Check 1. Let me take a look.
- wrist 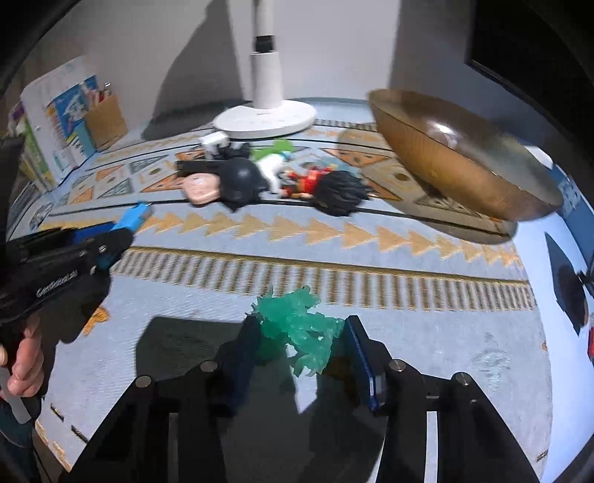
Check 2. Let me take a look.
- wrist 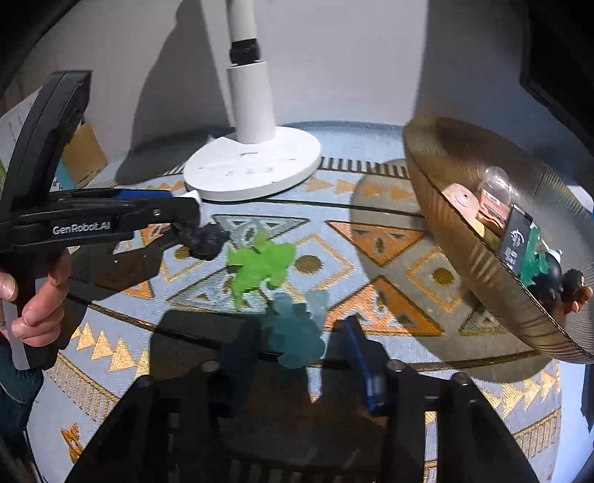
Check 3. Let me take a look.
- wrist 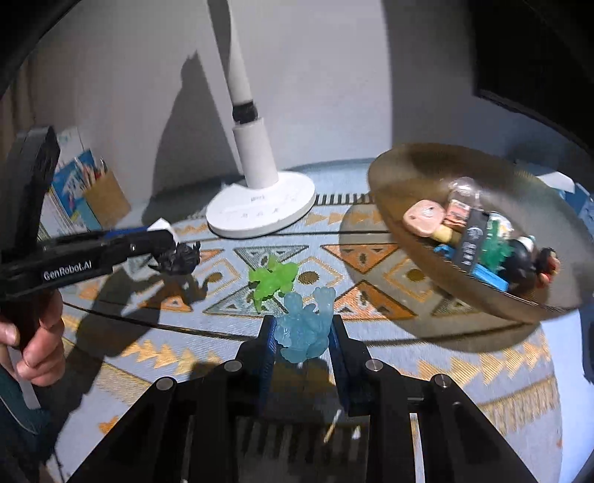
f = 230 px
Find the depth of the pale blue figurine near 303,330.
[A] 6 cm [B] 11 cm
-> [B]
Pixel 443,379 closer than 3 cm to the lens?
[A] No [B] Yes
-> [A]
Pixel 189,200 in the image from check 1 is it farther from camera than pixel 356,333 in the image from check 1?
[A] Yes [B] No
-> [A]
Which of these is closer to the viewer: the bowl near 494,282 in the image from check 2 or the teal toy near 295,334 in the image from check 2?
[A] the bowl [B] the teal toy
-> [A]
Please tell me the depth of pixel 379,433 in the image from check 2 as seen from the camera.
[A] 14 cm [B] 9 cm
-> [B]
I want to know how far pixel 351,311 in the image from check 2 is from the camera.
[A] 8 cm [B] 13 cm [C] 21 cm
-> [B]
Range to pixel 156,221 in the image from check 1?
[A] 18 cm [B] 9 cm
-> [A]
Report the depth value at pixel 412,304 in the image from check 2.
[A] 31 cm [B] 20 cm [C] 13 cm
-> [C]
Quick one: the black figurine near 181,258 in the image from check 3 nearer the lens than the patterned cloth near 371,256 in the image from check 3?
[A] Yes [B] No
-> [A]
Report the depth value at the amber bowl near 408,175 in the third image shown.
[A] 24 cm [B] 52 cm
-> [A]
